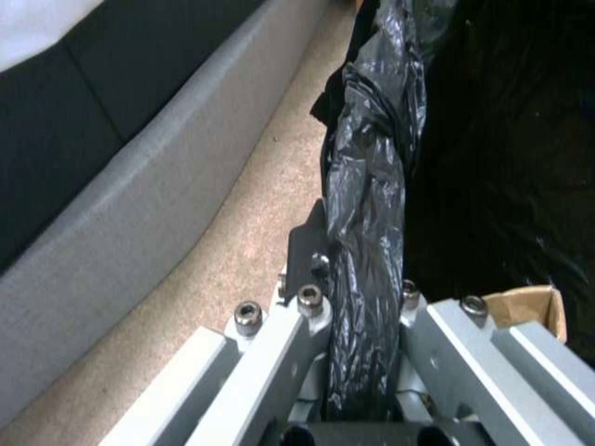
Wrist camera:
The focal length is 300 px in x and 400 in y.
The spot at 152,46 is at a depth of 42.0 centimeters.
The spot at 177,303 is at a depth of 49.9 centimeters.
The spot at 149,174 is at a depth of 43.1 centimeters.
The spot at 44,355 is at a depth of 42.6 centimeters.
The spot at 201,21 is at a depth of 47.9 centimeters.
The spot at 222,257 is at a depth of 52.8 centimeters.
